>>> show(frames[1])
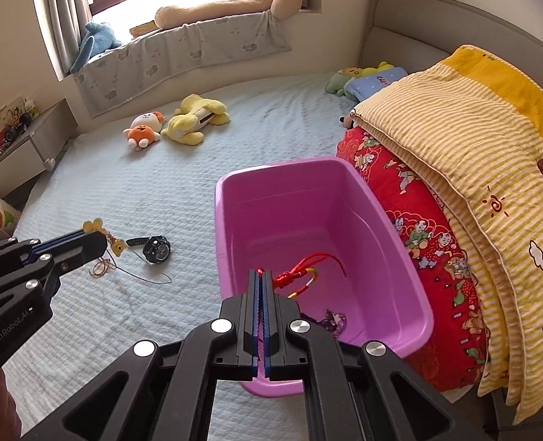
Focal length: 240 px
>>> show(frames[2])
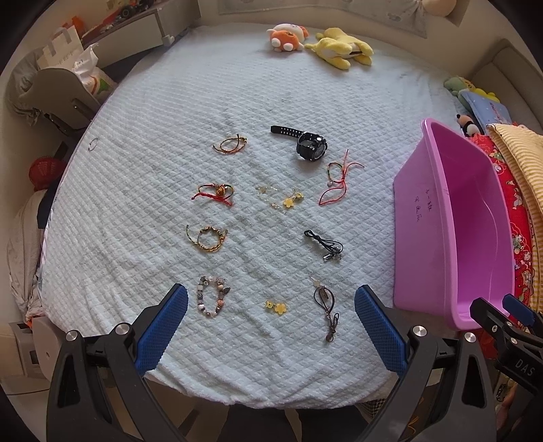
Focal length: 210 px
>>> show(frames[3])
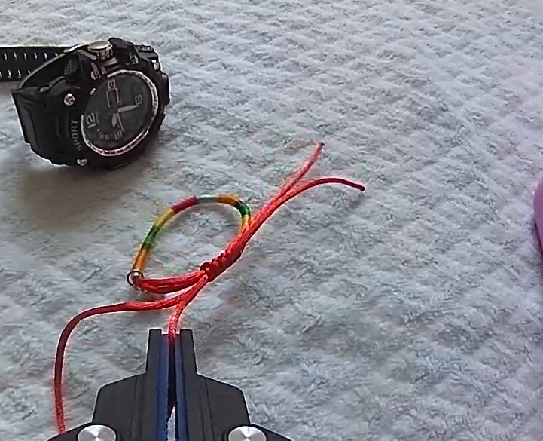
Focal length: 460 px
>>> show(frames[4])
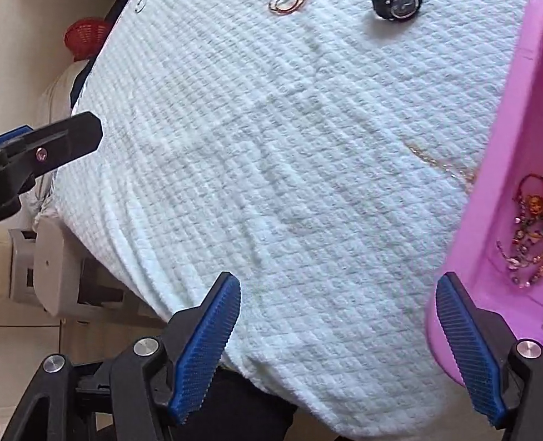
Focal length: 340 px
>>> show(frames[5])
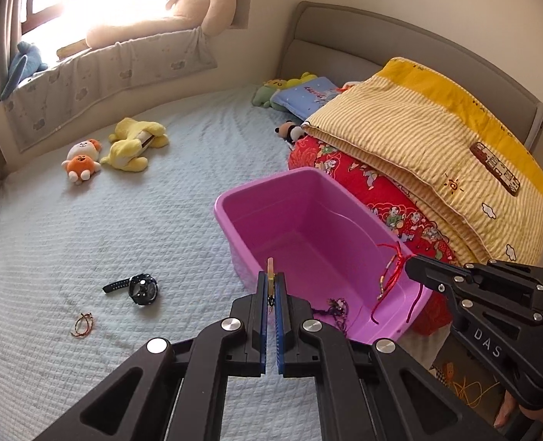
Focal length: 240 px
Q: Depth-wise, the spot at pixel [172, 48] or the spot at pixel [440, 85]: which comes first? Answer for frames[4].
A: spot at pixel [440, 85]
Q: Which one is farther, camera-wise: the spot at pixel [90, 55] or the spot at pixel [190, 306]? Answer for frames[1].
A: spot at pixel [90, 55]
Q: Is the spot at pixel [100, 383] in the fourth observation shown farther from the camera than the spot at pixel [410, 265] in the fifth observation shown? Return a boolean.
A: False
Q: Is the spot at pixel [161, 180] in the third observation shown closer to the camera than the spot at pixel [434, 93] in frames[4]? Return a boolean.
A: True
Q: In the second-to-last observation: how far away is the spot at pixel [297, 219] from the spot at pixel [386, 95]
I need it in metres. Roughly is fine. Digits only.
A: 0.18
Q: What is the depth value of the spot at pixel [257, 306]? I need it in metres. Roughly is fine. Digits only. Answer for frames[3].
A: 0.16
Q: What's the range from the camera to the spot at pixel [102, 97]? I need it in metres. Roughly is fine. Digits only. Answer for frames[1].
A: 0.93
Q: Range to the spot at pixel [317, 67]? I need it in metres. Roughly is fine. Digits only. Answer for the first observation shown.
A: 1.18
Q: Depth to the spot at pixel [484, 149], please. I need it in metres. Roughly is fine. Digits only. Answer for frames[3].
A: 0.21
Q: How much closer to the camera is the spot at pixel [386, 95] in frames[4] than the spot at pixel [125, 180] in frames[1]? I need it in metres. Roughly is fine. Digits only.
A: 0.34
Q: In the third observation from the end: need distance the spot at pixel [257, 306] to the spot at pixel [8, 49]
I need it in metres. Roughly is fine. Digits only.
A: 0.19
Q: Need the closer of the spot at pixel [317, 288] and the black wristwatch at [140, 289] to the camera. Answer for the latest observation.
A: black wristwatch at [140, 289]
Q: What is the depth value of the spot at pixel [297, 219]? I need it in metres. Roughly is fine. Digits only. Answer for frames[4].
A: 0.40
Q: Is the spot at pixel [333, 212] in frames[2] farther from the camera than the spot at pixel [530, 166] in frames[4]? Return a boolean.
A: True
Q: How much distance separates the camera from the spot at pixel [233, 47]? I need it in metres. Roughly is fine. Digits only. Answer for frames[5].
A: 1.06
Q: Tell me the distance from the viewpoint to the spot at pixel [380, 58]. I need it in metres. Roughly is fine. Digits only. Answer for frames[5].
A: 0.84
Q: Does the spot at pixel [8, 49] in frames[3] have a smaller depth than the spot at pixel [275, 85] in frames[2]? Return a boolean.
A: True
